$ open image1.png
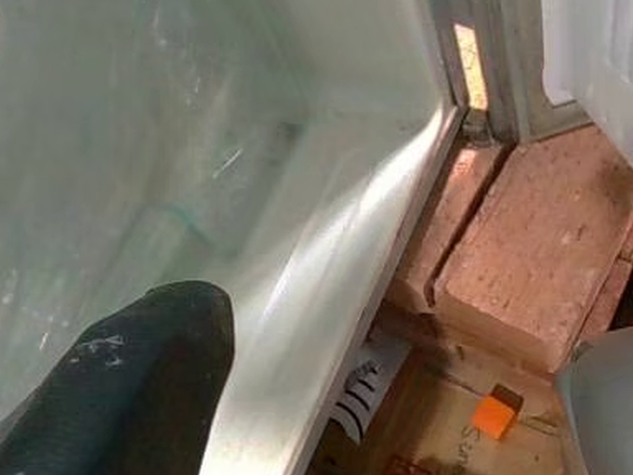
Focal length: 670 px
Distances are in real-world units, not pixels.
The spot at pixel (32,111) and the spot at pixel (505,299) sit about 28 centimetres from each other.
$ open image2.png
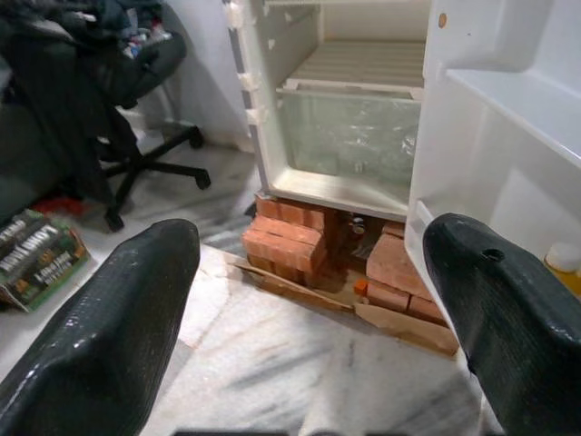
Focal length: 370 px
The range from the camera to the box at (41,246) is 105 centimetres.
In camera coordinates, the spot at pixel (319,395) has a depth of 80 centimetres.
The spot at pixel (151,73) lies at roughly 110 centimetres from the camera.
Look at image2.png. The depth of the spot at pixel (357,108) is 82 centimetres.
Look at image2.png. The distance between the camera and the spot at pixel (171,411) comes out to 81 centimetres.
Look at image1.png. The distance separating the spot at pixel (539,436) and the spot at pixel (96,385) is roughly 54 centimetres.
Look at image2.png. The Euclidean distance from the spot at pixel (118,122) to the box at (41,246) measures 42 centimetres.
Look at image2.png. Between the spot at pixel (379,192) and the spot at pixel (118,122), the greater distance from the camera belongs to the spot at pixel (118,122).
